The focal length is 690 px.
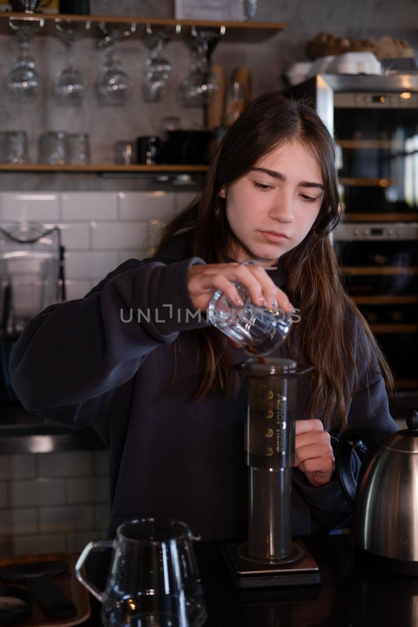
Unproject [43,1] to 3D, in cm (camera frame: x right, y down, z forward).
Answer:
(-58, -109, 242)

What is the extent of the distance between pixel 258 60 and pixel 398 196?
0.81 meters

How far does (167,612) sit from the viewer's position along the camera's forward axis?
66 cm

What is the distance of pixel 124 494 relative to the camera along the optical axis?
1176 mm

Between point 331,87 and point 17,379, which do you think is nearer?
point 17,379

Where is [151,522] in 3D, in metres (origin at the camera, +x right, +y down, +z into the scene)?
(-0.06, 0.21, 0.71)

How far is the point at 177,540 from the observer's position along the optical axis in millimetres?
661

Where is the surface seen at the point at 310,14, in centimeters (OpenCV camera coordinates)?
(42, -123, 285)

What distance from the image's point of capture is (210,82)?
259 cm

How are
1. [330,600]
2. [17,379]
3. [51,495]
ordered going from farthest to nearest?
[51,495]
[17,379]
[330,600]

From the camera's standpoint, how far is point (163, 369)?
123 centimetres

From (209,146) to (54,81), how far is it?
0.65 meters

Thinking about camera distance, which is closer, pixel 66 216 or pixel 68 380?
pixel 68 380

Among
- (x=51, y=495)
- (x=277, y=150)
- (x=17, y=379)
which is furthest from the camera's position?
(x=51, y=495)

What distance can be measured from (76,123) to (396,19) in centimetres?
141

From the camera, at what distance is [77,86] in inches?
98.9

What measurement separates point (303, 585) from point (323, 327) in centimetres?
55

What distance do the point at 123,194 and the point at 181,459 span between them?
5.64ft

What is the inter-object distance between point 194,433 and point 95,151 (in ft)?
5.91

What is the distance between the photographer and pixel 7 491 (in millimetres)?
2324

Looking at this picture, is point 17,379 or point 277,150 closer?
point 17,379

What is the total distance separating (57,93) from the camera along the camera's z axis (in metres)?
2.58

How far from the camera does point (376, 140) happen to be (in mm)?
2543
